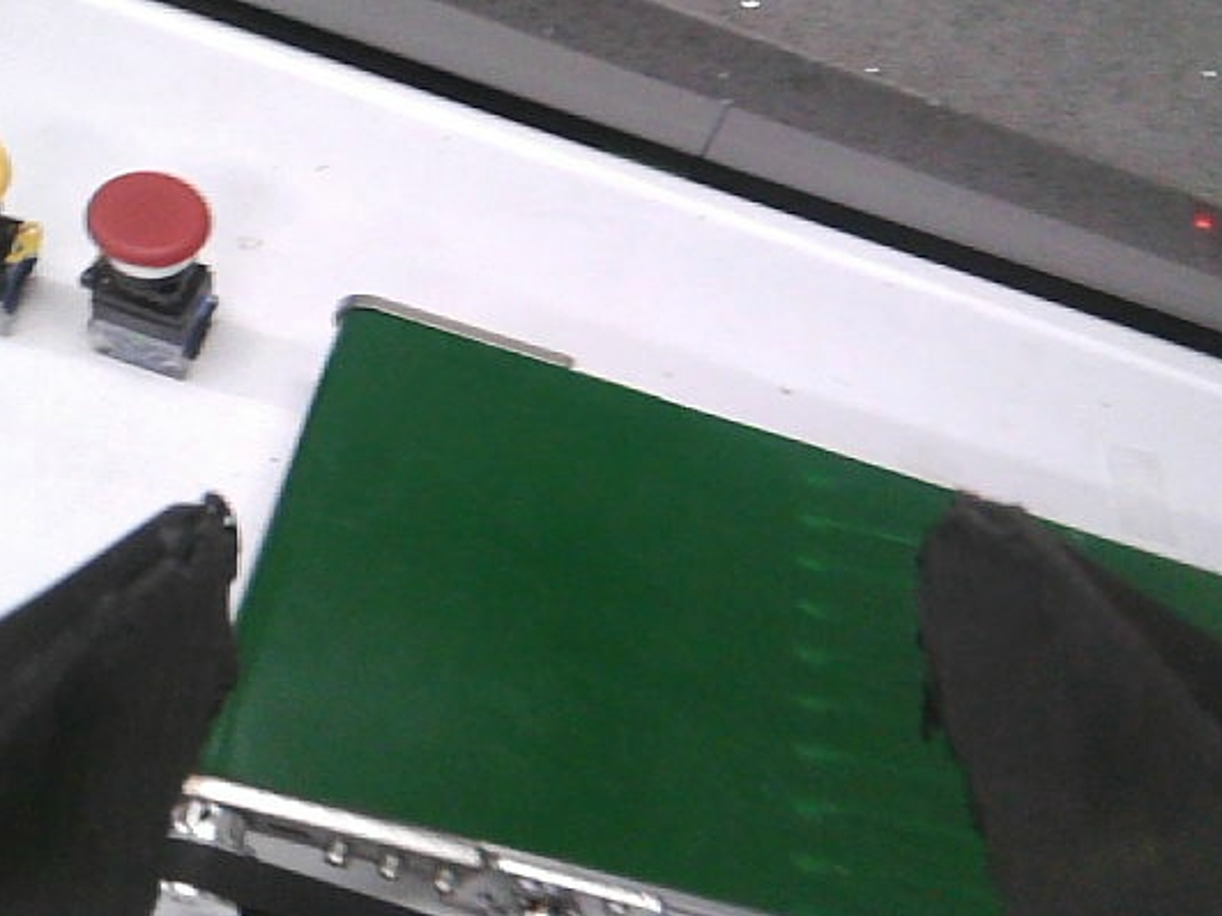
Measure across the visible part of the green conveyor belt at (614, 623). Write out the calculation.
True size ~ 20.4 cm
Edges: (270, 536), (919, 701)
Size in the image = sqrt((919 - 270)**2 + (701 - 536)**2) = 670 px
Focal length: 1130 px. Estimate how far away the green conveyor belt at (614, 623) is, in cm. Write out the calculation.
Depth = focal length * true size / size in the image = 1130 * 20.4 / 670 = 34.4 cm
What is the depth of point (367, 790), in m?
0.294
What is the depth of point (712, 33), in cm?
47.5
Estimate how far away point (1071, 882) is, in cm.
8.7
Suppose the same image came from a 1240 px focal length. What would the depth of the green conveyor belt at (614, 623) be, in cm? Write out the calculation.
Depth = focal length * true size / size in the image = 1240 * 20.4 / 670 = 37.8 cm
